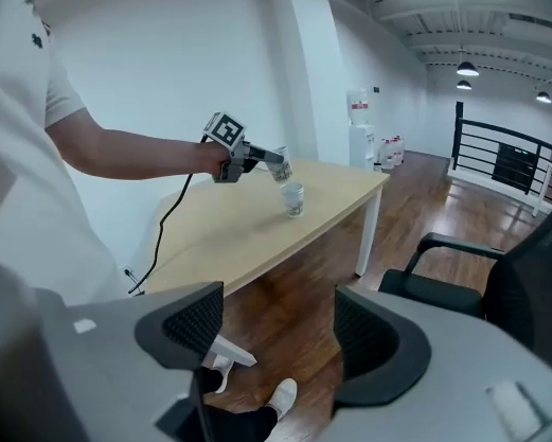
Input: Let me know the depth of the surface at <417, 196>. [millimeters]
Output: Approx. 1544 mm
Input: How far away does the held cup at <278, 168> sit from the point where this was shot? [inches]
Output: Approx. 15.5 in
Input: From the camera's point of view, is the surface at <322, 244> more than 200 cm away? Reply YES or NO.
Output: NO
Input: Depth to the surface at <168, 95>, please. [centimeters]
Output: Approx. 75.5 cm
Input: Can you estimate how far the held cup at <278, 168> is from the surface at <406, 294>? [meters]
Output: Approx. 0.646 m
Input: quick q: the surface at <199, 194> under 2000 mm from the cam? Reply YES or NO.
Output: YES
